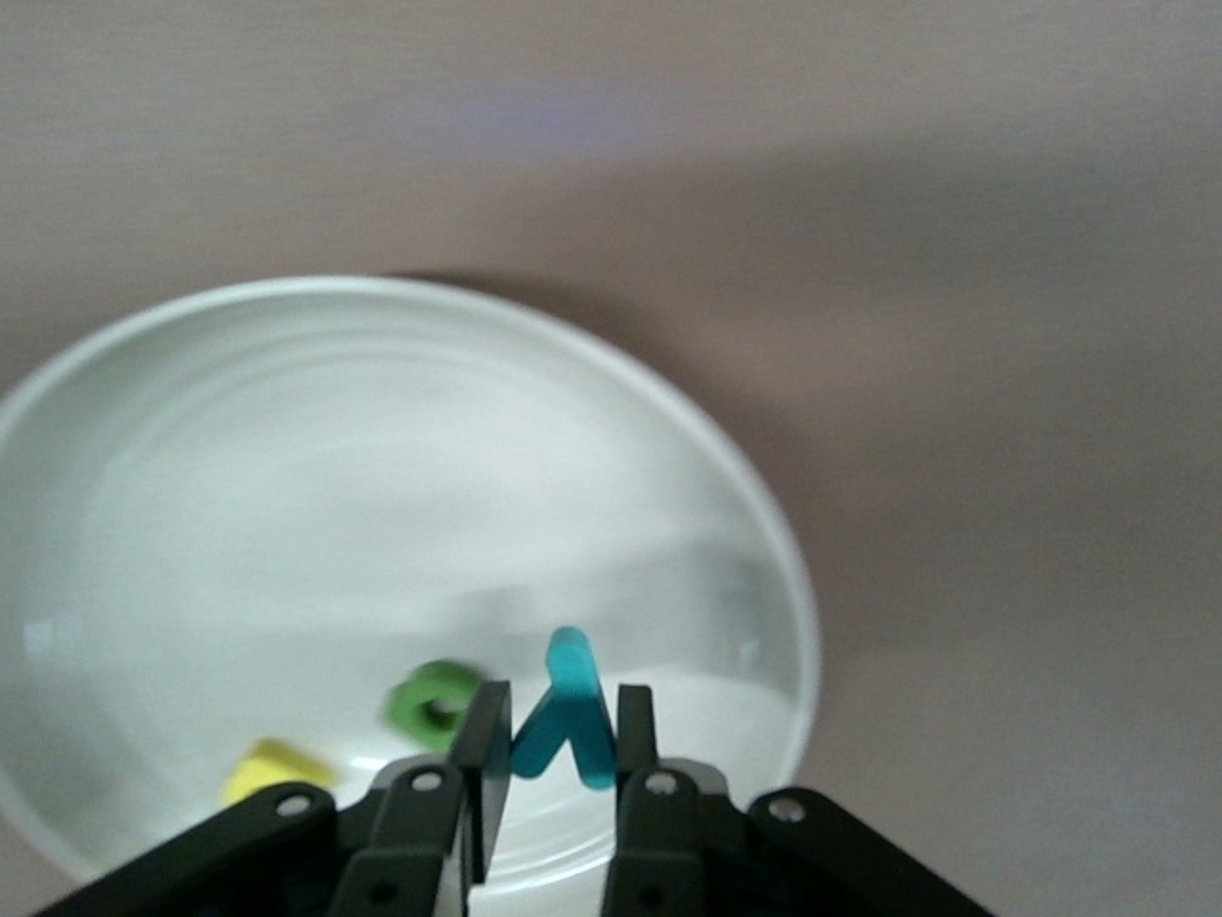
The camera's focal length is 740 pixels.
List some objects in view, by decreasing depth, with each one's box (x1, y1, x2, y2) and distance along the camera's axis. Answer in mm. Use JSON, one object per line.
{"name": "yellow plastic piece", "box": [221, 739, 336, 804], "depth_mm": 200}
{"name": "green plastic ring", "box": [384, 661, 483, 753], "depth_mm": 195}
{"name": "white bowl", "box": [0, 277, 819, 915], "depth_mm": 174}

